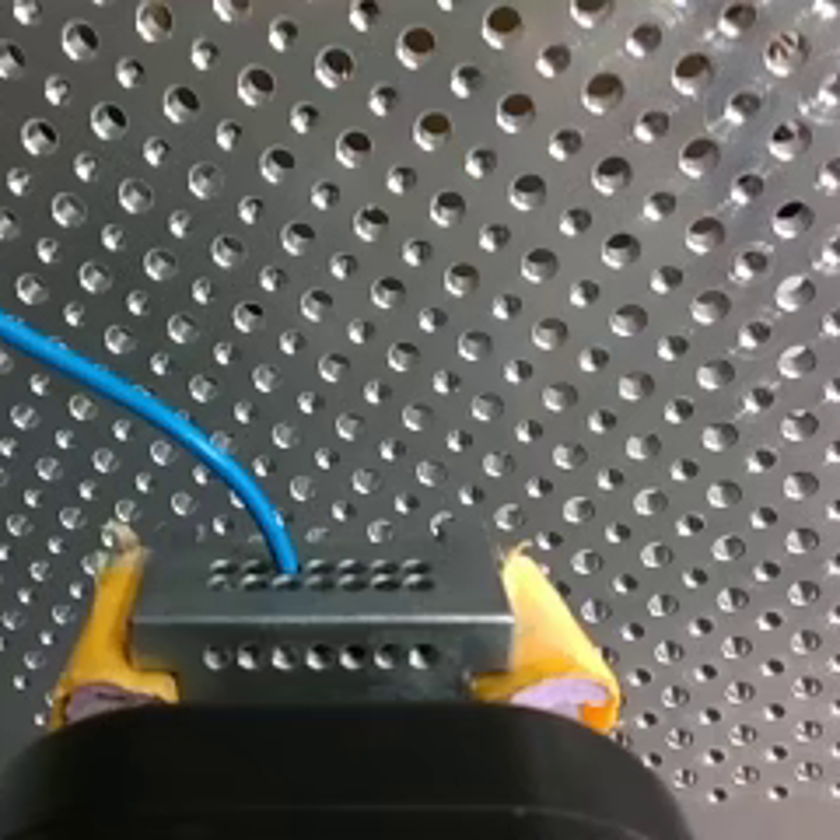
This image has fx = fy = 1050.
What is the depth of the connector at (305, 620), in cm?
11.2
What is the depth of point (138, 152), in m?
0.274
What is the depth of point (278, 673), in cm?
11.4
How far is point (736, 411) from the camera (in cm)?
28.8
